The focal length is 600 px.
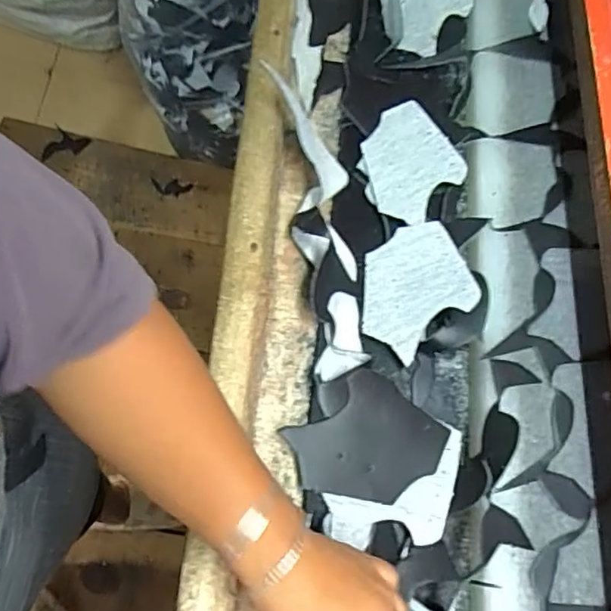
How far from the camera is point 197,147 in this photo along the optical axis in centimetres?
149.1

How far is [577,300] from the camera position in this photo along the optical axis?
1.800 ft

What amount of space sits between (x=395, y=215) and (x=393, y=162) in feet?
0.191

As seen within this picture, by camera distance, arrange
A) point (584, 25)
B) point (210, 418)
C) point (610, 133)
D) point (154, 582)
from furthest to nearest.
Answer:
point (154, 582), point (584, 25), point (610, 133), point (210, 418)

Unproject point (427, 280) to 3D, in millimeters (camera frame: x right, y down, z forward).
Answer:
(111, -23, 542)

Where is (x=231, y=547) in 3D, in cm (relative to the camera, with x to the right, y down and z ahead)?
(-4.4, 14.2, 35.2)

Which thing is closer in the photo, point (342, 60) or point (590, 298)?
point (590, 298)

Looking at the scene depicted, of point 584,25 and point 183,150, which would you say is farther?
point 183,150

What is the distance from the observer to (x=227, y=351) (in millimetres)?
451

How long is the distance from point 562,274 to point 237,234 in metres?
0.303

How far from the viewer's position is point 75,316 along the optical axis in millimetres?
306

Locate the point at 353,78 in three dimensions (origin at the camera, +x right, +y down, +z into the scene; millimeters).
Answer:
(49, -233, 611)

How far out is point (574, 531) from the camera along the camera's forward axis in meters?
0.469

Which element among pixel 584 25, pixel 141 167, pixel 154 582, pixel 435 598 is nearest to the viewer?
pixel 435 598

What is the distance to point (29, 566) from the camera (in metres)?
0.530

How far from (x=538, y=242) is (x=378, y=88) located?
0.227 m

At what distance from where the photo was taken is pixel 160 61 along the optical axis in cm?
127.9

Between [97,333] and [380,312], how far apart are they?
27.7 cm

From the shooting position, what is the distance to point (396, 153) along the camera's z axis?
595 mm

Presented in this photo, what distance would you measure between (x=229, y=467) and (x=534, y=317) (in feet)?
1.037

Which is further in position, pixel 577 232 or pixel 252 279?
pixel 577 232

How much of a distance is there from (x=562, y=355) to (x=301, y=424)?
0.785ft

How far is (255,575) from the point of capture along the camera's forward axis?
13.72 inches
